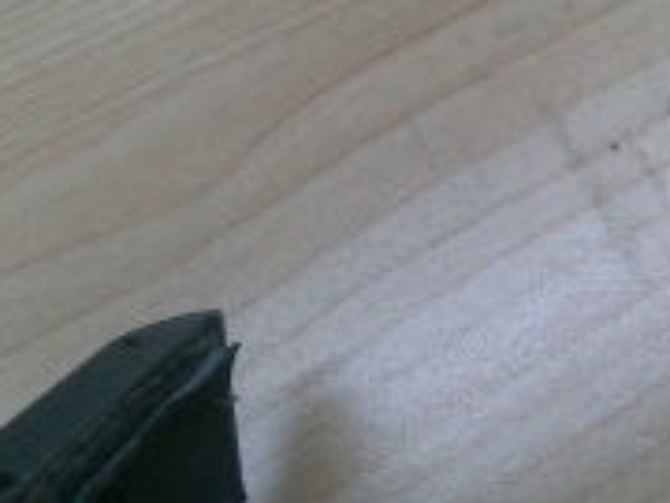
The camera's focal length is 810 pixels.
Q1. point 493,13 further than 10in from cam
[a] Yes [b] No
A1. b

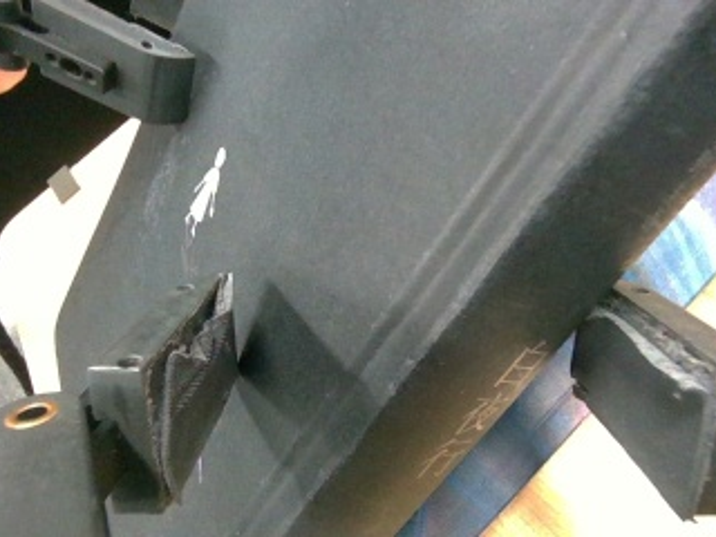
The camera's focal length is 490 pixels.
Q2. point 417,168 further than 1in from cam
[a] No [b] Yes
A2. b

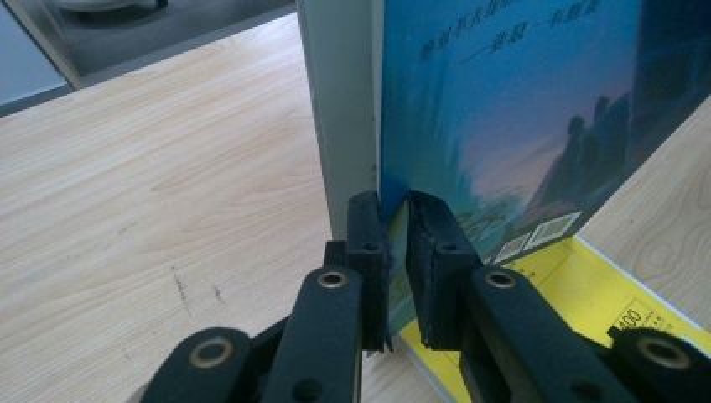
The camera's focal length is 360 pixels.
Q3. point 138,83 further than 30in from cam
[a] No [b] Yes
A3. a

